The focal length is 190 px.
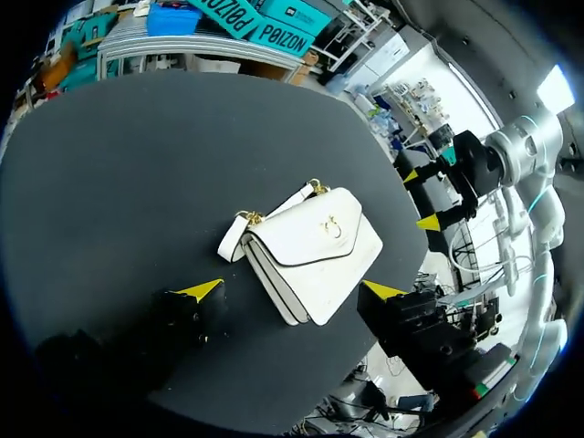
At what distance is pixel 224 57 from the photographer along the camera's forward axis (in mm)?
839

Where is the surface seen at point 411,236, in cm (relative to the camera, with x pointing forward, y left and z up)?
(53.2, -38.6, -6.2)

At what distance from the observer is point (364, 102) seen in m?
3.46

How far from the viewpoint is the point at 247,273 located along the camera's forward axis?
22.5cm

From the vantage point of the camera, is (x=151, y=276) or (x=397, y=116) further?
(x=397, y=116)

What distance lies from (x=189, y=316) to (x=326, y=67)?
166.14 inches

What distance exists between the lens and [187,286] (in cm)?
18.0

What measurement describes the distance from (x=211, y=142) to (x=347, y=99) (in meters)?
4.14

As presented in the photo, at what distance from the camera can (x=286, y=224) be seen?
0.22 meters

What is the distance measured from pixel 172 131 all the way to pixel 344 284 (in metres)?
0.33

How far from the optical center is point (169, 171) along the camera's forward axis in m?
0.21

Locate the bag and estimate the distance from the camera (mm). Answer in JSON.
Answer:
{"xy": [310, 250], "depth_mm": 219}

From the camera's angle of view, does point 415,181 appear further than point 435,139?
No

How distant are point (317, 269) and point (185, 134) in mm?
273

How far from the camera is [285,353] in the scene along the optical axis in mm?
203

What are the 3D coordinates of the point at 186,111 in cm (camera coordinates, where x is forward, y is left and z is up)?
(26.5, 18.4, 18.5)

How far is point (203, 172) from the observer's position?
24.4cm

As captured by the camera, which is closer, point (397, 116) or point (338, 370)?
point (338, 370)
